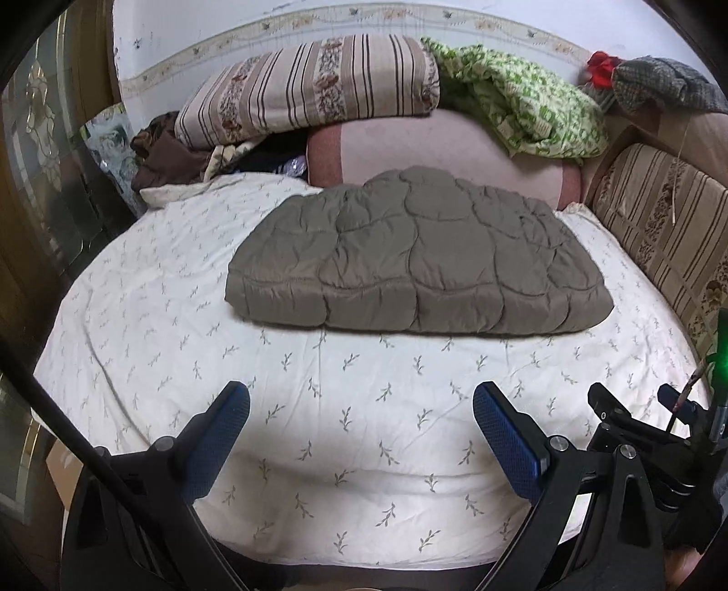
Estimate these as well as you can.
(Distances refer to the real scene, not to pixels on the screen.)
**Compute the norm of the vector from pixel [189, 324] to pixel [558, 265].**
535 mm

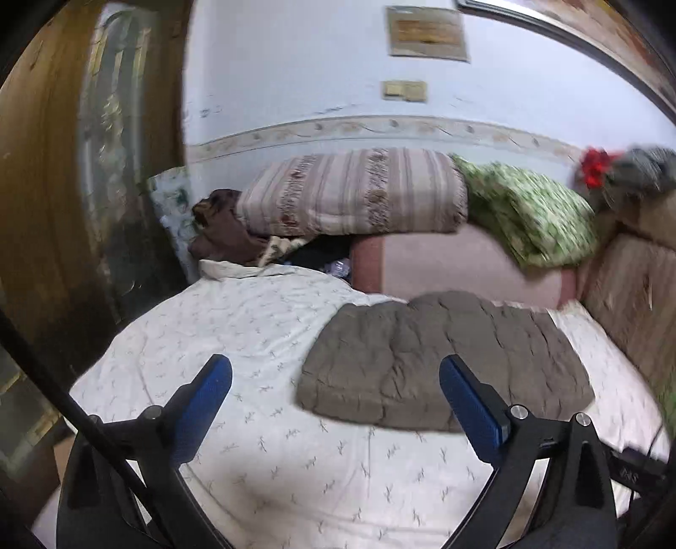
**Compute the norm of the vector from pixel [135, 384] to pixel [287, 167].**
842 mm

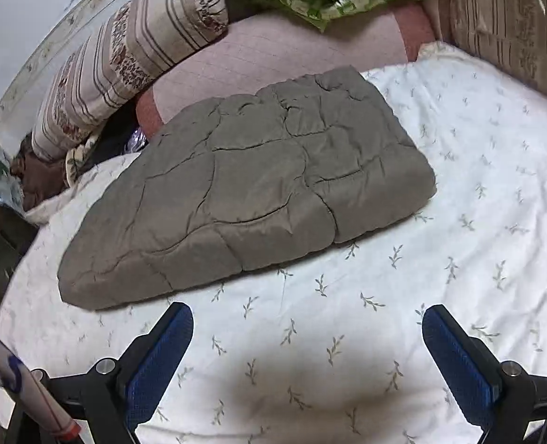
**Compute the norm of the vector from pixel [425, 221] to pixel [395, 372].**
160 mm

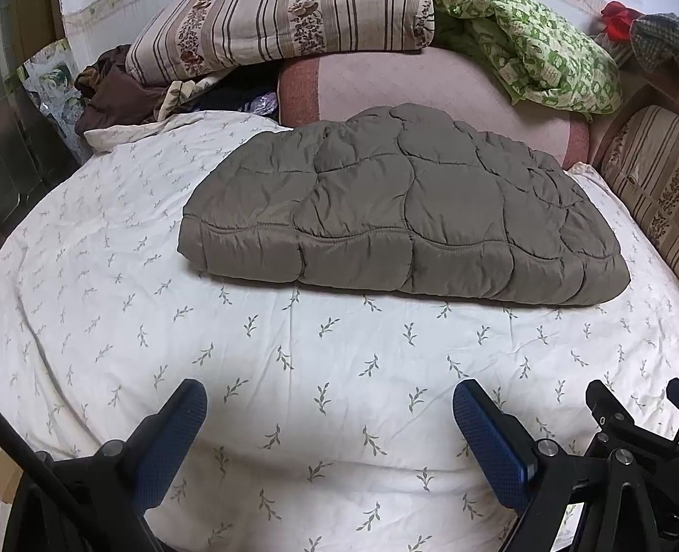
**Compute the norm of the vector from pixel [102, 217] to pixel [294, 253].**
413 mm

